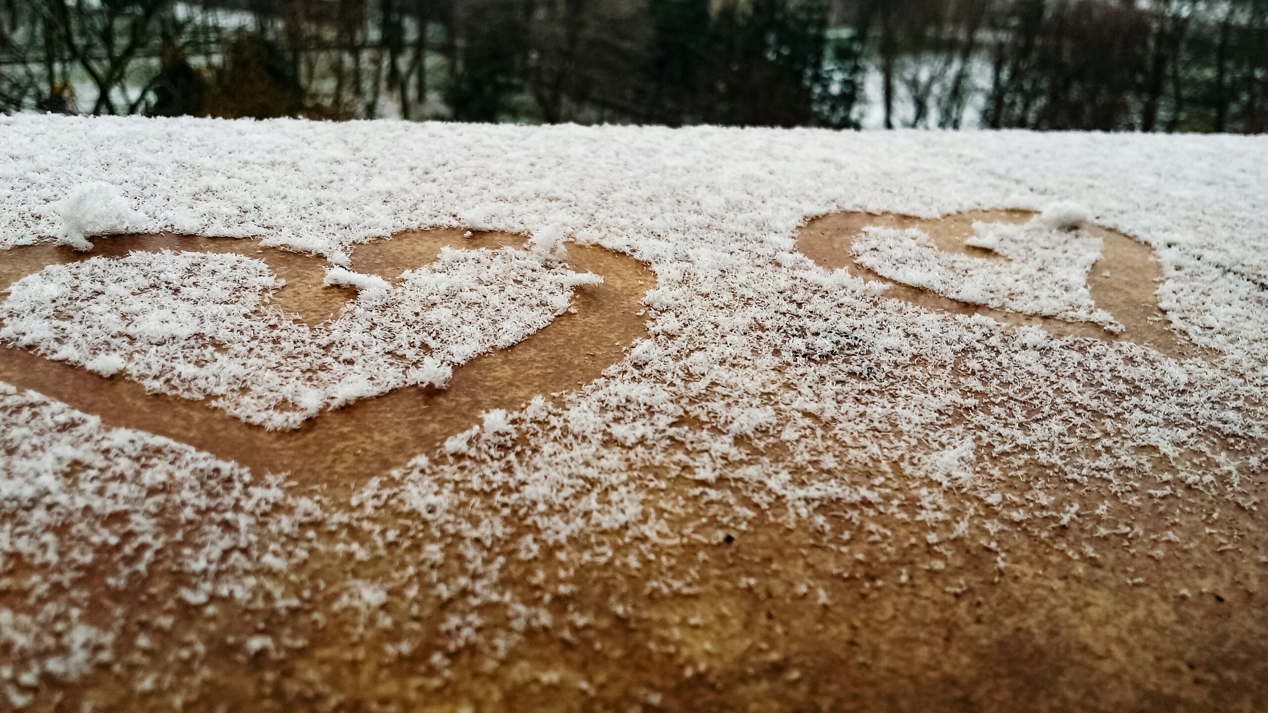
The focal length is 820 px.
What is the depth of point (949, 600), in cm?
11.7
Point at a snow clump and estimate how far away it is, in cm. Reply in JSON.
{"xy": [95, 213], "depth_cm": 17.1}
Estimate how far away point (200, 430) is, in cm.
13.0
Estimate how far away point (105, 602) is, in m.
0.11
